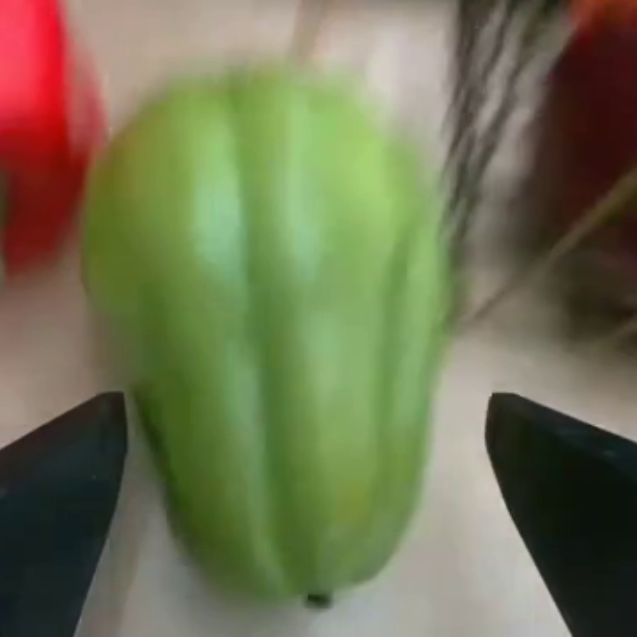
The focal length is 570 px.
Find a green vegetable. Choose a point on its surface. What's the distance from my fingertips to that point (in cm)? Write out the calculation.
Where the fingertips would meet: at (310, 418), depth ≈ 10.9 cm
Green vegetable: at (269, 319), depth ≈ 8.7 cm
Ahead = object depth - fingertip depth = 8.7 - 10.9 = -2.2 cm
Right of the fingertips ≈ -0.8 cm
Down from the fingertips ≈ -1.9 cm
Total distance = √(ahead² + right² + down²) = √((-2.2)² + (-0.8)² + (-1.9)²) = 3.0 cm
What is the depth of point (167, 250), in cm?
8.8
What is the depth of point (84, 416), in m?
0.09
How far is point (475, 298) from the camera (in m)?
0.16
